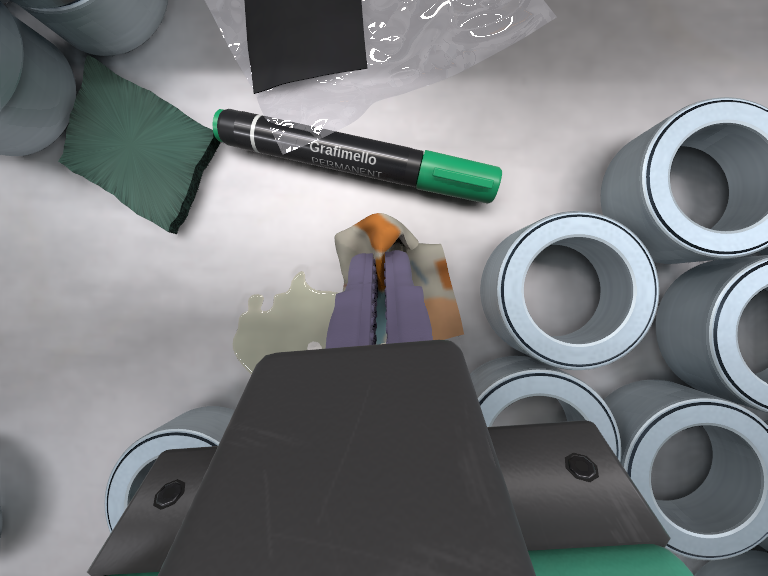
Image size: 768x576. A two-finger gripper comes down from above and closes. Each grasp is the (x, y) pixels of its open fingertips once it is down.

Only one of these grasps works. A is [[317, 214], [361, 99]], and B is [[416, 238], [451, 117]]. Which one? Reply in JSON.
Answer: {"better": "A", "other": "blocked"}

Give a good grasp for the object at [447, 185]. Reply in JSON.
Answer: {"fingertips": [[347, 198], [365, 123]]}

